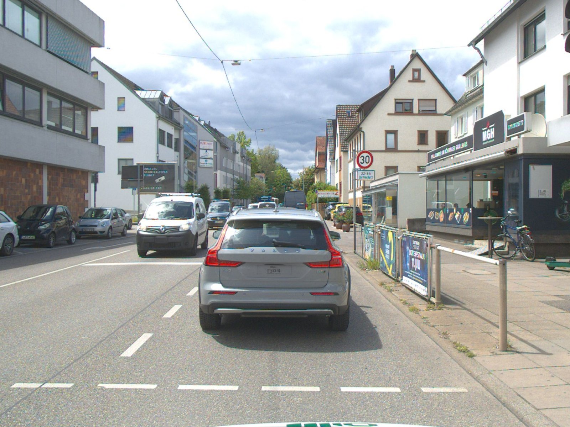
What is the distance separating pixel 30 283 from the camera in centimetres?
1166

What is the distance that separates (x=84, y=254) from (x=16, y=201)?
927 cm

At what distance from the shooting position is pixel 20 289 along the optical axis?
10.8m

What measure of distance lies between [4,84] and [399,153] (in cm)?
3116

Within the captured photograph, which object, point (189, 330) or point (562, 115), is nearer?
point (189, 330)

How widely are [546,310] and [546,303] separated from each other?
57 cm

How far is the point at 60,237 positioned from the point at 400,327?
18.3 m

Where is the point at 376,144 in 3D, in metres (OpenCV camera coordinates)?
(7.61, -5.50, 47.82)

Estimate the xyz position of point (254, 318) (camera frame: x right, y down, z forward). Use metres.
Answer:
(-0.34, 1.12, 6.46)

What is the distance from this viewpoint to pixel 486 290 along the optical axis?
9.87m

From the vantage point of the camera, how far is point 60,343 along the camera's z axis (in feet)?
21.3

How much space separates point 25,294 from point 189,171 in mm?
62040

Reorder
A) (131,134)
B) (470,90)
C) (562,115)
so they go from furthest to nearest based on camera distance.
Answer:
1. (131,134)
2. (470,90)
3. (562,115)

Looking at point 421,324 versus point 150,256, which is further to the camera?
point 150,256

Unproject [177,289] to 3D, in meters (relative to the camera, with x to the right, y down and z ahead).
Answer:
(-1.95, 1.32, 10.55)

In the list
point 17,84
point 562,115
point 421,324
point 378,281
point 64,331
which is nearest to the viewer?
point 64,331

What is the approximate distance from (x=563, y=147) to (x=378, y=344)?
1121cm

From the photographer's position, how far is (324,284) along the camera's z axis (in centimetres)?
627

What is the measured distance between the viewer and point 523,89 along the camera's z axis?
73.6ft

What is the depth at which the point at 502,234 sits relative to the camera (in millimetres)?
15811

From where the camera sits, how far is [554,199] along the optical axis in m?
15.4

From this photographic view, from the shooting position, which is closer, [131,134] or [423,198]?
[423,198]

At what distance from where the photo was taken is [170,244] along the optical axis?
1754 cm
